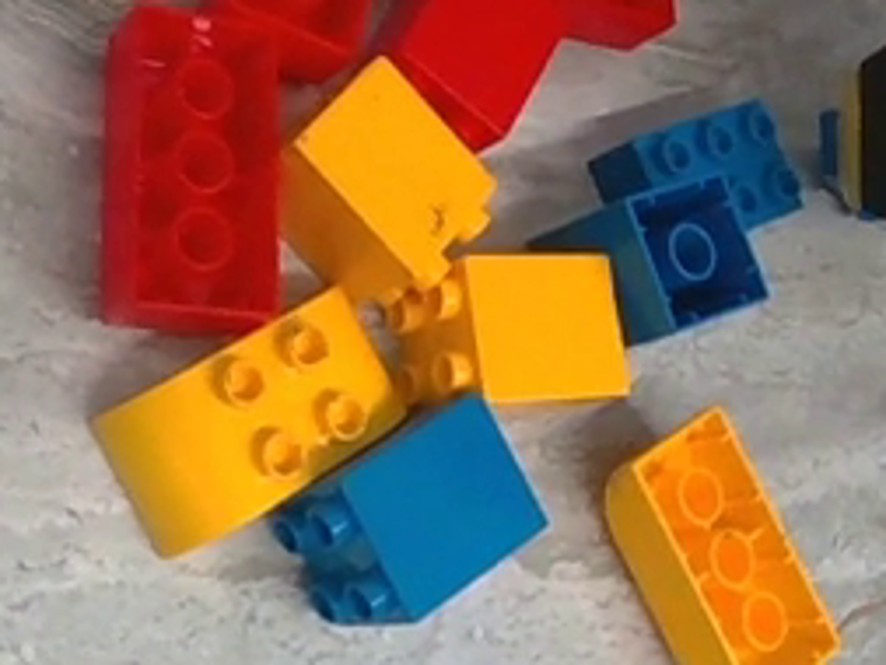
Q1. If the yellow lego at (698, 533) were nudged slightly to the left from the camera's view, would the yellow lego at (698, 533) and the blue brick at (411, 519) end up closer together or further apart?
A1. closer together

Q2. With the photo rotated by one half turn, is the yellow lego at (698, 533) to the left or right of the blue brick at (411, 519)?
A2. left

